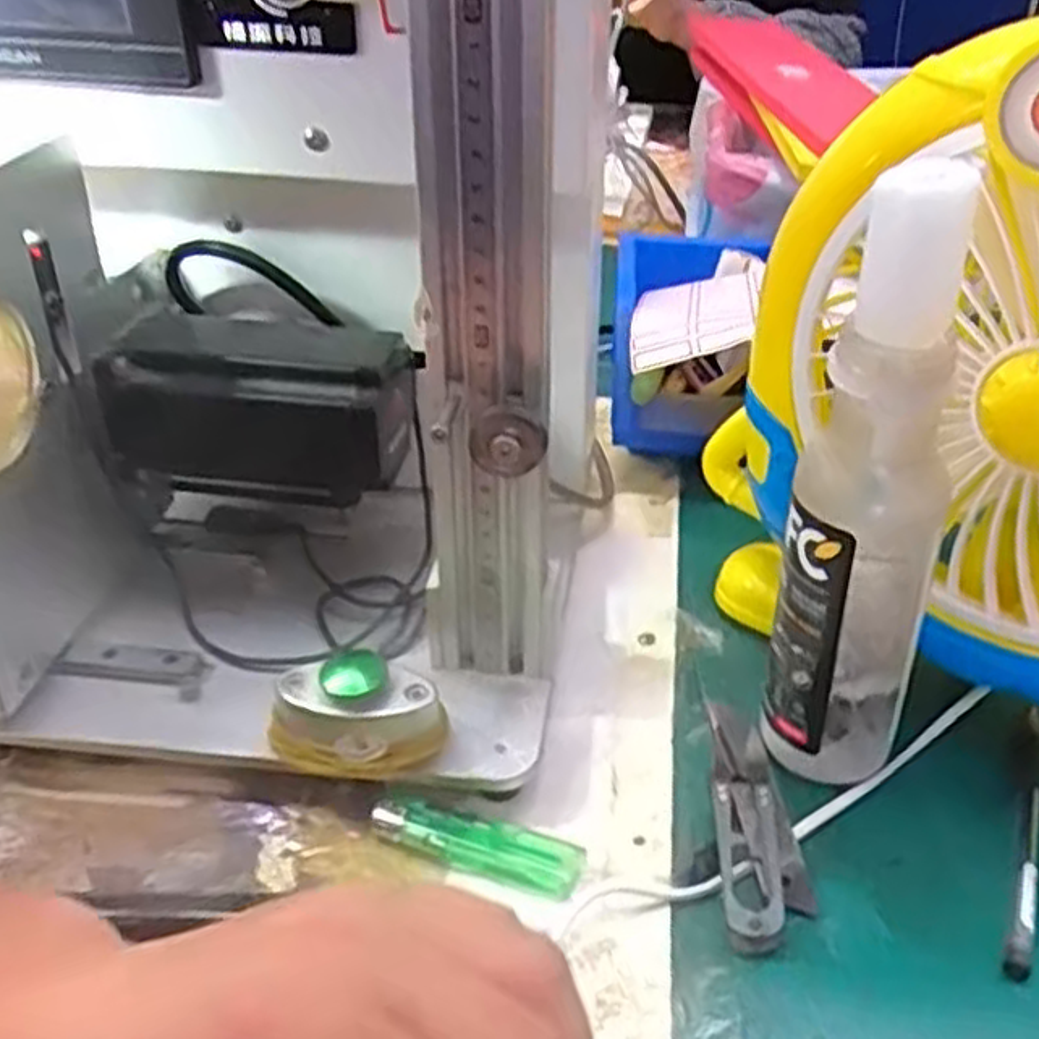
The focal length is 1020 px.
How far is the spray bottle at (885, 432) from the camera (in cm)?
34.8
